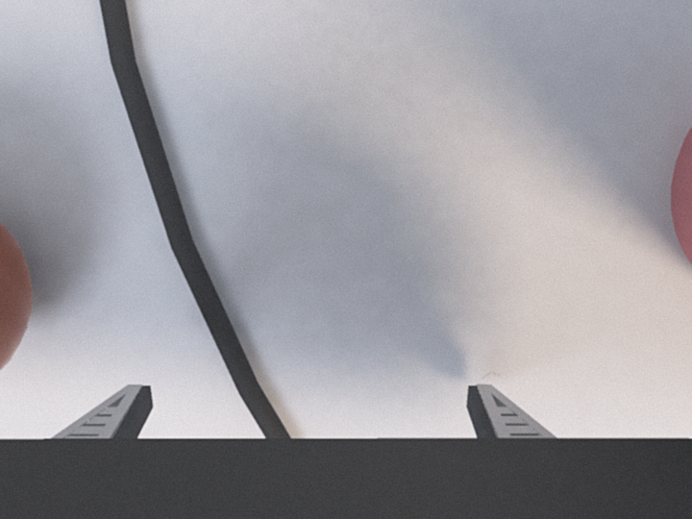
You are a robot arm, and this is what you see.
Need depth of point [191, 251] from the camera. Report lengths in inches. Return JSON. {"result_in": 5.3}
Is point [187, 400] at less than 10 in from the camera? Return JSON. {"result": true}
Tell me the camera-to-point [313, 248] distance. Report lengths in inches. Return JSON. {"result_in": 5.3}
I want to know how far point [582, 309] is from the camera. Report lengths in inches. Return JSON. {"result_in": 5.0}
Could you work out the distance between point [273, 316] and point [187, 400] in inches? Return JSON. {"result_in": 1.3}
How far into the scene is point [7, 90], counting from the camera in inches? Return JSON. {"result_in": 5.5}
